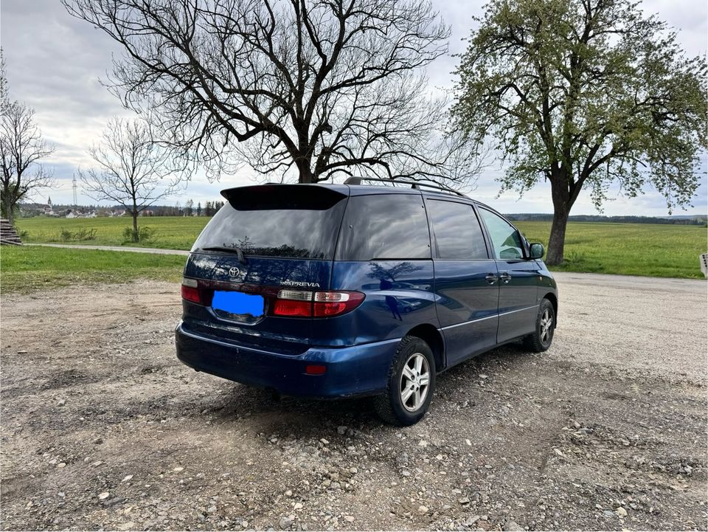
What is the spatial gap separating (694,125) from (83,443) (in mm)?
21517

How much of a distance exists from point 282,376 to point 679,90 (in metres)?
20.3

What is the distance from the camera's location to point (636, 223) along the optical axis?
61.1m

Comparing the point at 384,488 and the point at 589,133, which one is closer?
the point at 384,488

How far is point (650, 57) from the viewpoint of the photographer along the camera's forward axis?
17656 millimetres

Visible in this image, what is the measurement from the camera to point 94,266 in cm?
1317

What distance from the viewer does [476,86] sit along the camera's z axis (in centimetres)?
1884

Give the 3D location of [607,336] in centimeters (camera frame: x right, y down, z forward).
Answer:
(355, 98, 635)

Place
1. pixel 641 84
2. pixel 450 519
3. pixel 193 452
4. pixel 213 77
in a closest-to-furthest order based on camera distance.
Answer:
pixel 450 519
pixel 193 452
pixel 213 77
pixel 641 84

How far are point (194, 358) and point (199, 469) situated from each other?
94 cm

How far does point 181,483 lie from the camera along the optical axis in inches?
101

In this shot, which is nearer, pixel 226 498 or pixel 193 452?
pixel 226 498

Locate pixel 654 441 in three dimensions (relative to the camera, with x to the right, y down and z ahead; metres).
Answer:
(2.13, 1.25, 3.21)

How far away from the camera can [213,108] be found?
15.5 metres

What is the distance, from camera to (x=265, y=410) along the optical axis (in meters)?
3.56

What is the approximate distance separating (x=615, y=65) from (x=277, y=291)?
1888 centimetres

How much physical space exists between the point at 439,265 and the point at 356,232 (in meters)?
0.93

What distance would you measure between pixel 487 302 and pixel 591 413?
124 cm

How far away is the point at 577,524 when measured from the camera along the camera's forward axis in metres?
2.32

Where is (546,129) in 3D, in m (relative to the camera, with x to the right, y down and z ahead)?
(7.82, -5.55, 18.44)

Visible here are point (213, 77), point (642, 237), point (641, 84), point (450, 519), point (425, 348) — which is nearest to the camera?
point (450, 519)

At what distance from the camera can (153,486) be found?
253cm

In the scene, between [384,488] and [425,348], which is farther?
[425,348]
